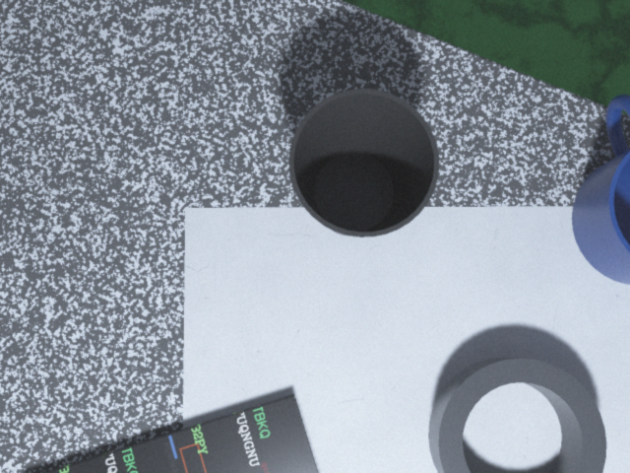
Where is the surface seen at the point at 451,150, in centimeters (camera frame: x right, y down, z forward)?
(9.7, -6.1, 65.6)

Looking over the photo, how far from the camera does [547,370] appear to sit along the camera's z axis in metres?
0.591

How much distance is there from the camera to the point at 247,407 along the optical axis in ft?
2.078

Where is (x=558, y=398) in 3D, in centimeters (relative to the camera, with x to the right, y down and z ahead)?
(15.7, 10.4, 59.9)

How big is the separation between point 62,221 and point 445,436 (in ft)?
0.982

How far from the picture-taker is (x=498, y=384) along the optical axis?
59.0 cm

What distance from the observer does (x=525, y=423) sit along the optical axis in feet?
2.082

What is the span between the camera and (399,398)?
2.085 ft

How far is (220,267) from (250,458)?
0.131m

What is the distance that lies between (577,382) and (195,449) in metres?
0.252

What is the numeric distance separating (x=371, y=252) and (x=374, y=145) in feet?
0.248

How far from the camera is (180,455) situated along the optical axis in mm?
614

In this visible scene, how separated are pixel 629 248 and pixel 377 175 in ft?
0.578

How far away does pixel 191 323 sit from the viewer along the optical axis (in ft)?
2.097

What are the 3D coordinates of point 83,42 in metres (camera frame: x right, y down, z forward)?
(-0.166, -0.139, 0.662)

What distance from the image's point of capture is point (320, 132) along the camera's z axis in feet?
1.908

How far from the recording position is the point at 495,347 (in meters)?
0.640
